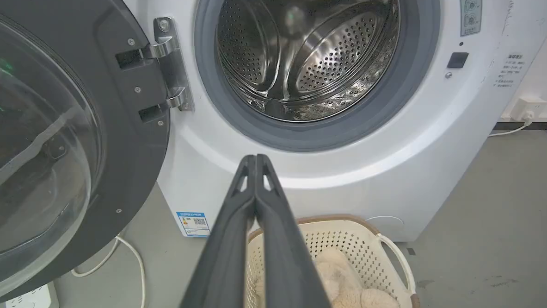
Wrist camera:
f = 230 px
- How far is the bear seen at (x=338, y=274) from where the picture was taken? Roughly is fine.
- 46 cm.
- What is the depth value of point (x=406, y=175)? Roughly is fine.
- 44 cm.
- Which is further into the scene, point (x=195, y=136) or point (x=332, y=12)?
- Point (x=332, y=12).
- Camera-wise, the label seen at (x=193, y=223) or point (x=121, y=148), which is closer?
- Point (x=121, y=148).
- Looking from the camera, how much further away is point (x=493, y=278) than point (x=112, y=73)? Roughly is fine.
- 30 cm.
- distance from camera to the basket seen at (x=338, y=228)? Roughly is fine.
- 53 cm.
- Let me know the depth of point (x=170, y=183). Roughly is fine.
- 47 cm.
